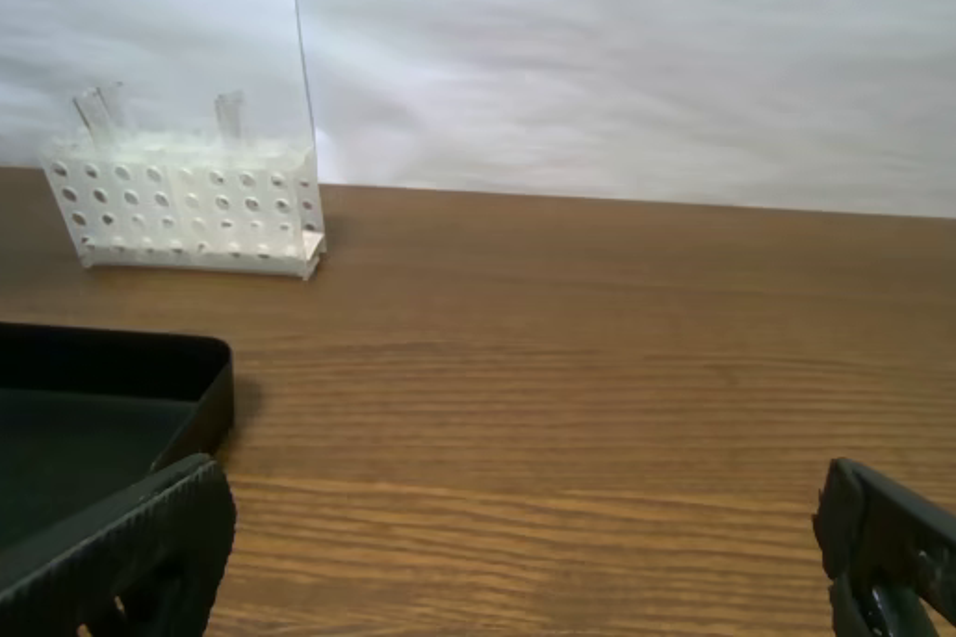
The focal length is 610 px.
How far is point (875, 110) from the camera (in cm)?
58.0
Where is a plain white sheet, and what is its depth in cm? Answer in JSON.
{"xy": [865, 90], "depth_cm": 57.0}
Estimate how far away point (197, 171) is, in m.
0.434
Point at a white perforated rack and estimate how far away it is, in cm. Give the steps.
Location: (177, 201)
Edge pixels: (47, 174), (318, 188)
Size in the image = √((318 − 47)² + (188 − 174)²) = 271 px
True size ≈ 19.3 cm
Depth = focal length × true size / size in the image = 610 × 19.3 / 271 = 43.4 cm
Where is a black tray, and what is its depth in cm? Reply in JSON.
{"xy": [73, 407], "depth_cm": 34.1}
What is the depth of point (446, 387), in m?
0.375
